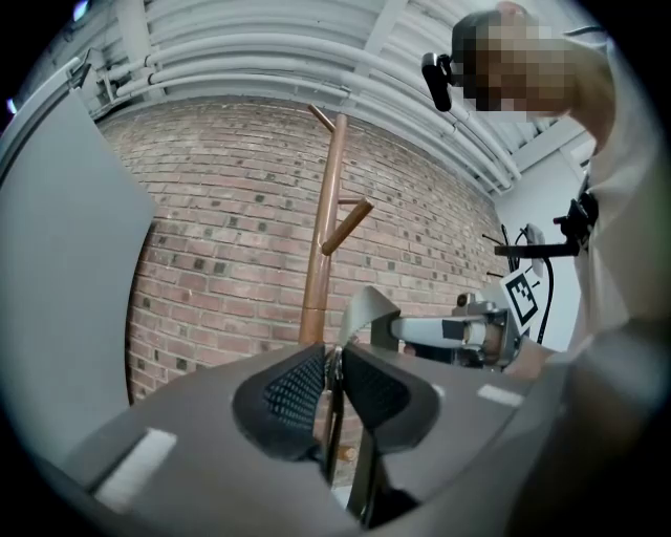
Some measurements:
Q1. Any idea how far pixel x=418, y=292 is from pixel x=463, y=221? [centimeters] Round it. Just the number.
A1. 79

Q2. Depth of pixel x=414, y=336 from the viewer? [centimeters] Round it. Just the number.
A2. 14

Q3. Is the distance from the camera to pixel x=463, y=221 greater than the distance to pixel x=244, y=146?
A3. Yes.

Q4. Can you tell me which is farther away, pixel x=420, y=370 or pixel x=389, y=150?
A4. pixel x=389, y=150

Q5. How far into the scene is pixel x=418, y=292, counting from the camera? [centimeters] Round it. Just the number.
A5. 67

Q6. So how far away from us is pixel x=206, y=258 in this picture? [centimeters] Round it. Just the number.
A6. 46

